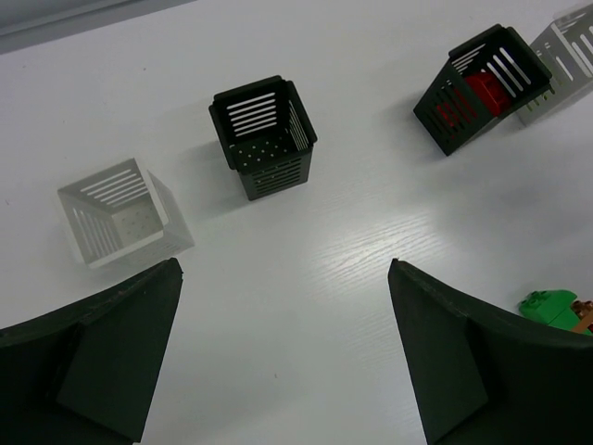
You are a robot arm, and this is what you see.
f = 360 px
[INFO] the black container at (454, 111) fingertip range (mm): 332
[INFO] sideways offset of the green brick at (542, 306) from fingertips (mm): 271 to the right
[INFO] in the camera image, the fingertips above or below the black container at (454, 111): below
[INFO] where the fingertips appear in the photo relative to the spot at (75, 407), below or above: above
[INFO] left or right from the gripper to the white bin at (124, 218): left
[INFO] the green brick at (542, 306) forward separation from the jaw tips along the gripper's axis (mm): 98
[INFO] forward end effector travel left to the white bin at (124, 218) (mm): 194
